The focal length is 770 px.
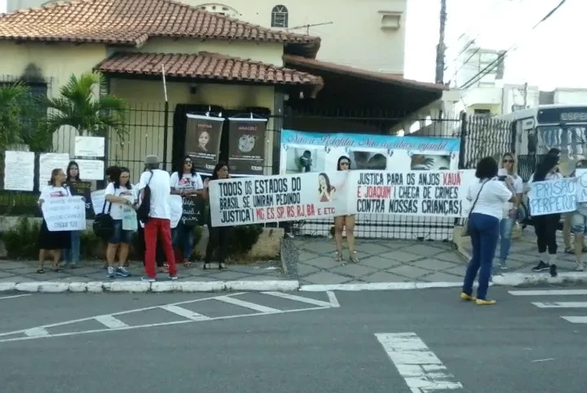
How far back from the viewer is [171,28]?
17328 mm

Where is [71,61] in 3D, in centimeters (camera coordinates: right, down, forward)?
(-461, -280, 1588)

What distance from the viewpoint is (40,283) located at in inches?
426

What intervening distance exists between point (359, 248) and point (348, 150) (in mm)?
1772

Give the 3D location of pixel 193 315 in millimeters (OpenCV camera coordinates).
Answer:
(-1166, 1384, 8938)

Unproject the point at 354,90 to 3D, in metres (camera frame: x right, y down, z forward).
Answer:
(1.61, -2.82, 20.27)

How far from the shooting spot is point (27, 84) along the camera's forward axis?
16047mm

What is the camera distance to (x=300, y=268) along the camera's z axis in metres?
11.9

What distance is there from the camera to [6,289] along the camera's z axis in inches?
419

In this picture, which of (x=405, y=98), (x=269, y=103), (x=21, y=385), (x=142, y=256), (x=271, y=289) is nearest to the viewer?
(x=21, y=385)

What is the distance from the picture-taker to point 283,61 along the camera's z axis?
17609 mm

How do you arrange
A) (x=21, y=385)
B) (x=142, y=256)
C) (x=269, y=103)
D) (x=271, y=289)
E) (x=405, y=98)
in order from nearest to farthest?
(x=21, y=385), (x=271, y=289), (x=142, y=256), (x=269, y=103), (x=405, y=98)

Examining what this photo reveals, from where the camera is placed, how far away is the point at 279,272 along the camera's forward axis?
469 inches

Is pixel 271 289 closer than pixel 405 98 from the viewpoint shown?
Yes

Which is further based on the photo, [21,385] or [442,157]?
[442,157]

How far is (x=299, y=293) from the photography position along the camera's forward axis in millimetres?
10570

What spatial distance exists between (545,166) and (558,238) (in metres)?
3.43

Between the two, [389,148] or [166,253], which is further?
[389,148]

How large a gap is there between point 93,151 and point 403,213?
5.42 m

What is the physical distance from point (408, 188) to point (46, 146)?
6.31 metres

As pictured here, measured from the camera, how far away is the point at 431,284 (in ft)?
35.9

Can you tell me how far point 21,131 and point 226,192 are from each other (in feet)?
12.7

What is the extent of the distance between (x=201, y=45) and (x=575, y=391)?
43.1 ft
